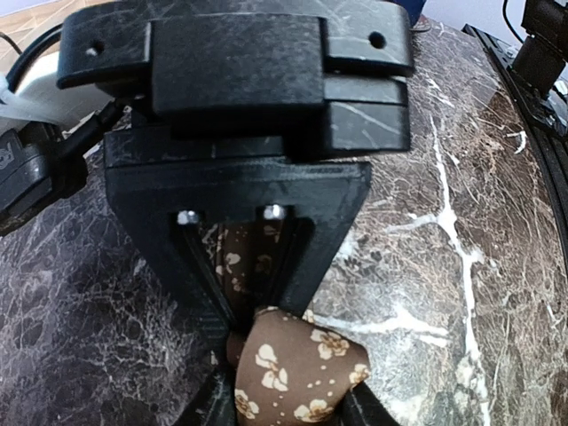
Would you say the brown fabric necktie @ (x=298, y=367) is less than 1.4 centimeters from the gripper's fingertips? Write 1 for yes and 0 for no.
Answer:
0
